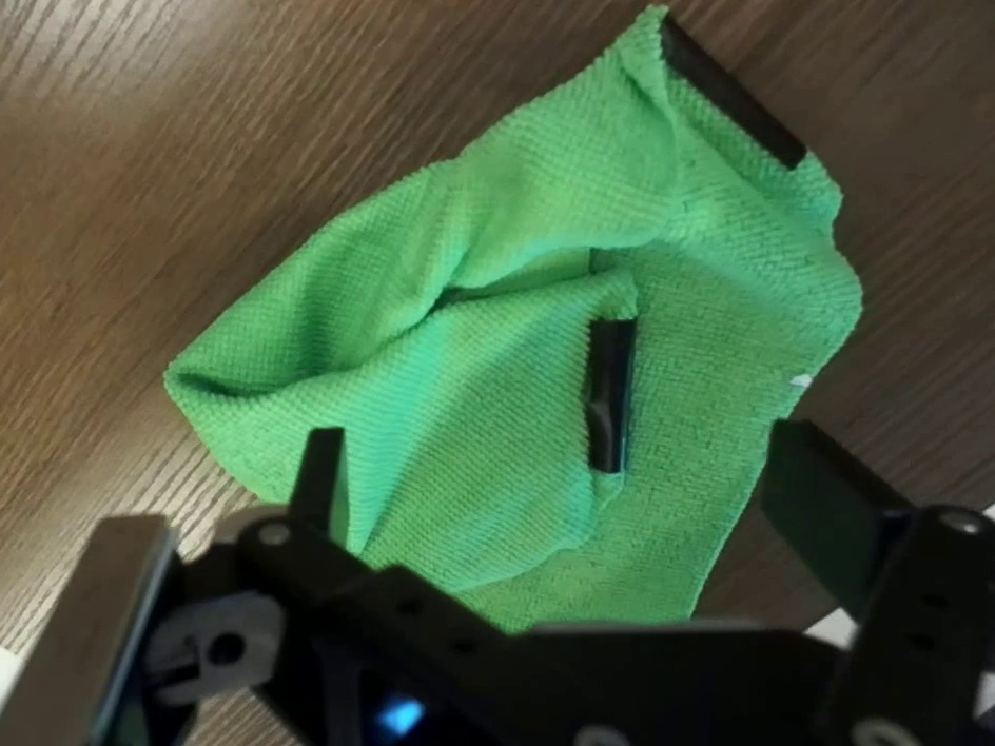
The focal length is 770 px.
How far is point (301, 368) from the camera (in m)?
0.225
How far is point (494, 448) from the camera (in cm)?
24.0
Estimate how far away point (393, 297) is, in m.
0.205
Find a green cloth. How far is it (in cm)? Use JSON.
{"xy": [613, 212], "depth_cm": 17.8}
